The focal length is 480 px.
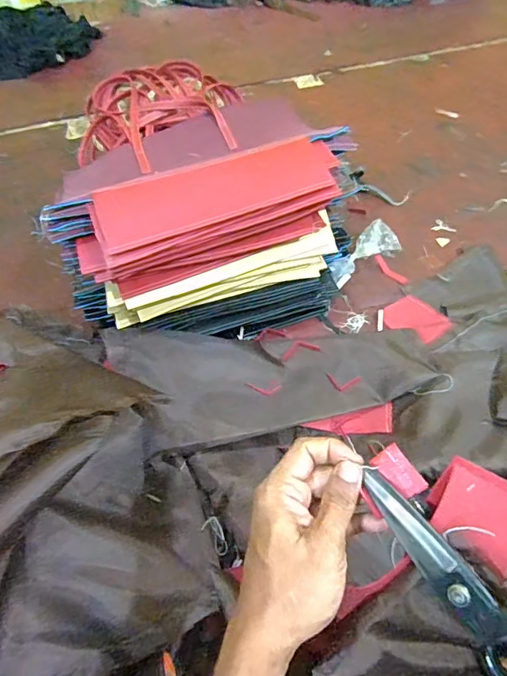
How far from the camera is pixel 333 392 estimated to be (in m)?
0.679

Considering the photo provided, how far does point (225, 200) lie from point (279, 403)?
29.3cm

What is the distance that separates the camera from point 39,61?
166.2cm

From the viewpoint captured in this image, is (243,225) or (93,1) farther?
(93,1)

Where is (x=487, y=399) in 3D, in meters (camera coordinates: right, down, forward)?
(0.310, 0.082, 0.630)

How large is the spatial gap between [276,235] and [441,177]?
0.614 m

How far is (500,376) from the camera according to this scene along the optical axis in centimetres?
65.5

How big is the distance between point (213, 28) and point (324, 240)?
1.515 meters

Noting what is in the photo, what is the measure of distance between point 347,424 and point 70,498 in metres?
0.367

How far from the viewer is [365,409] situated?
2.167 feet

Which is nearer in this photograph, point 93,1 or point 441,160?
point 441,160

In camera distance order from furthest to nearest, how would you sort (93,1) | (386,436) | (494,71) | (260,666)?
(93,1), (494,71), (386,436), (260,666)

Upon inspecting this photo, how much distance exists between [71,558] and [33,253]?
838mm

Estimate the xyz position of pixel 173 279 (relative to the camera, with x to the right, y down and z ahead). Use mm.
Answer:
(-112, -82, 663)

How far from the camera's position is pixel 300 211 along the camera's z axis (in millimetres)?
652

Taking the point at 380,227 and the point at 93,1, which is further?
the point at 93,1

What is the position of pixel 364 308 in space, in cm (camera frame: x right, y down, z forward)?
(18.9, -5.0, 81.0)

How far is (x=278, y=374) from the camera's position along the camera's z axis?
2.282ft

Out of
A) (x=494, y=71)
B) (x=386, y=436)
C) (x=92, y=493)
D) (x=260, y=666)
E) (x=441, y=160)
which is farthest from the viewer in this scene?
(x=494, y=71)

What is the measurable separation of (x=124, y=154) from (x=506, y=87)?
114.1cm

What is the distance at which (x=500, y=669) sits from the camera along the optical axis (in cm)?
25.4

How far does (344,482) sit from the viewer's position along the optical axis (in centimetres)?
30.3

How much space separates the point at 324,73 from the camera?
1.422 meters
